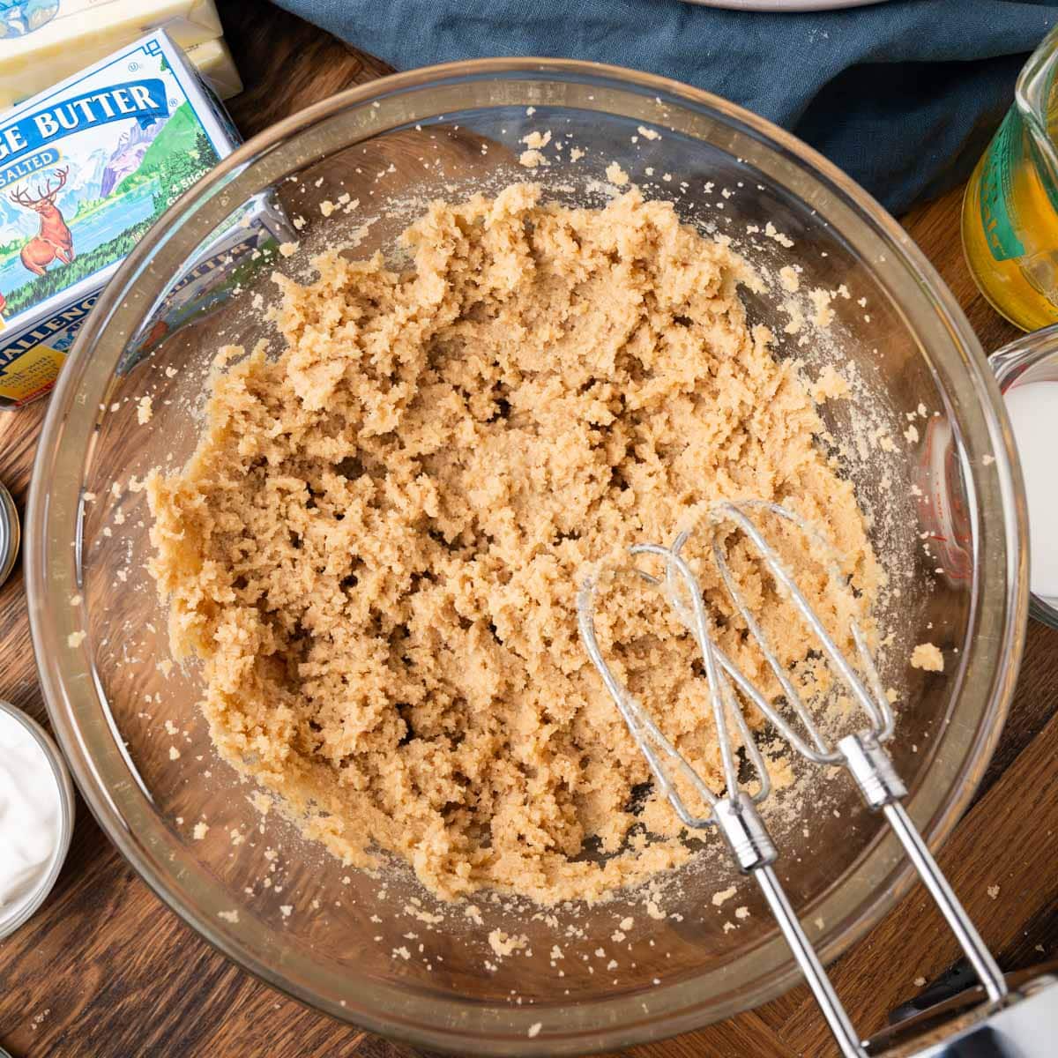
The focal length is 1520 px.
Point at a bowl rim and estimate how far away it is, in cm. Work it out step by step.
Location: (523, 1020)
Edges: (41, 679), (1011, 443)
Apparent size = √((1011 − 41)² + (679 − 443)²) = 998 px
Actual size ≈ 25.9 cm
Depth = focal length × actual size ÷ apparent size = 1520 × 25.9 ÷ 998 = 39.4 cm
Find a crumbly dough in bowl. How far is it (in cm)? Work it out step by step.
Location: (482, 533)
Edges: (329, 845), (651, 205)
Apparent size = √((651 − 329)² + (845 − 205)²) = 716 px
Actual size ≈ 19.7 cm
Depth = focal length × actual size ÷ apparent size = 1520 × 19.7 ÷ 716 = 41.8 cm
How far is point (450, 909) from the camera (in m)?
0.410
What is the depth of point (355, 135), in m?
0.404
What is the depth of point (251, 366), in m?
0.418
